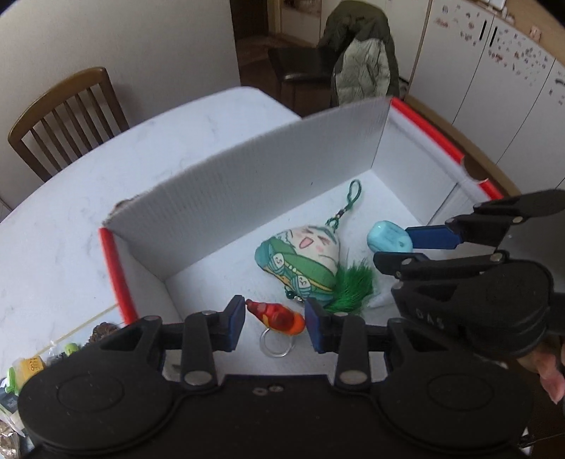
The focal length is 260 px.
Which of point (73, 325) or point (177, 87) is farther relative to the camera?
point (177, 87)

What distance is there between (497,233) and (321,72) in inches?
46.30

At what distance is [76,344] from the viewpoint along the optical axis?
8.08 inches

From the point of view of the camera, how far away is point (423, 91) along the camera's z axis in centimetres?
139.0

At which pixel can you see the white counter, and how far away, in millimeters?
(88, 198), 306 millimeters

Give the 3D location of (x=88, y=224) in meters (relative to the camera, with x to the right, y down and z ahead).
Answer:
(-0.251, -0.022, 0.285)

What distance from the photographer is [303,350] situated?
0.21 metres

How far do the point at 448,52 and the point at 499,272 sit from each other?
5.800 feet

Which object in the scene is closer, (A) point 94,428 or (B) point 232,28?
(A) point 94,428

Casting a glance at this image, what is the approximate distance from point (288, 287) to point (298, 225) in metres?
0.07

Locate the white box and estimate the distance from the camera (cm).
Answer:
[268, 184], 22.8 cm

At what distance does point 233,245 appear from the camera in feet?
0.86

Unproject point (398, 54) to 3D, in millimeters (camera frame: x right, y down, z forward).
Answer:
(852, -1311, 1357)

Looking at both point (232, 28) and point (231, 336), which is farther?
point (232, 28)

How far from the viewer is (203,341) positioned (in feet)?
0.26

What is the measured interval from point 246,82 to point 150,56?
1178mm

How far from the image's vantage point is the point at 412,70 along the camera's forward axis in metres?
1.35

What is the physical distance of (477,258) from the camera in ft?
0.34

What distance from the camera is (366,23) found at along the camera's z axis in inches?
30.59

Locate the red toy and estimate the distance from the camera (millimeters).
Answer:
(275,317), 150 millimeters
